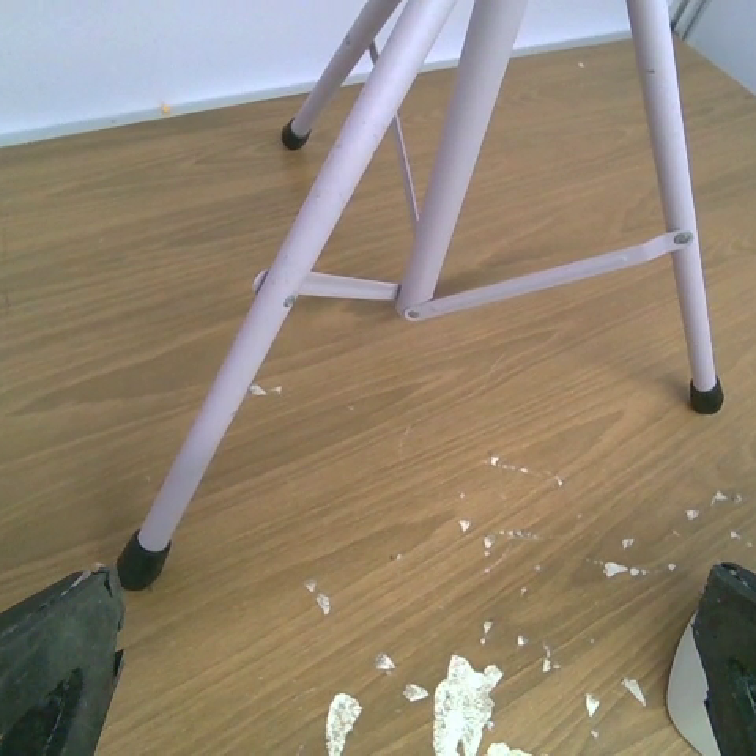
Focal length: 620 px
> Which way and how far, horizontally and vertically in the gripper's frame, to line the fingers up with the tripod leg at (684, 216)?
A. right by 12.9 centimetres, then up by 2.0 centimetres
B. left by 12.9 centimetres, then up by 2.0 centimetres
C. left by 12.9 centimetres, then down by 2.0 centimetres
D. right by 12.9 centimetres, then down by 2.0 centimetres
A.
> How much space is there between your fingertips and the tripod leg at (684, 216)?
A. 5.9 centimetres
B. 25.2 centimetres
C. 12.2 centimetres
B.
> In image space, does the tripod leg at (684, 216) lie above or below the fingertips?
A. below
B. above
B.
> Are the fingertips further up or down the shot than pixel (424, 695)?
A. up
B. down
A.
